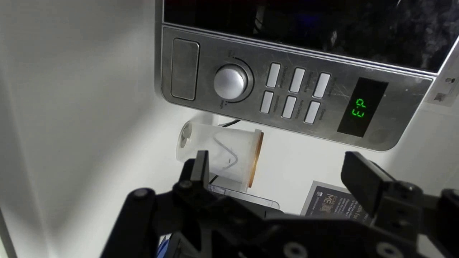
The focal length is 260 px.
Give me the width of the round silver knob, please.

30 mm

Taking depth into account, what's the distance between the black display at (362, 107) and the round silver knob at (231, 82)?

115 mm

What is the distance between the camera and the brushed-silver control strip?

249 mm

